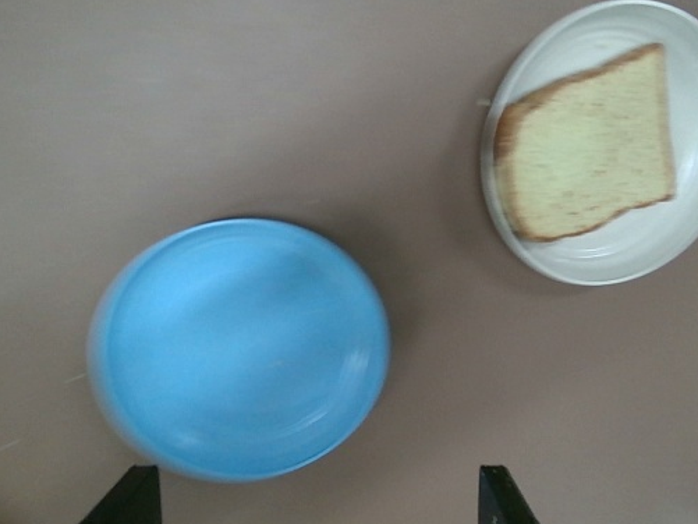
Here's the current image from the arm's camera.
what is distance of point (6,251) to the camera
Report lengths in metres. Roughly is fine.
about 0.36 m

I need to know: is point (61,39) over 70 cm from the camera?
no

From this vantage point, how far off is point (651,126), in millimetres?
about 390 mm

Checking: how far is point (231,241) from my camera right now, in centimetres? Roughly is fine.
about 37 cm

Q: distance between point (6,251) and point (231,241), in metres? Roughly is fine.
about 0.15 m

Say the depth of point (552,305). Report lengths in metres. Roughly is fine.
about 0.44 m

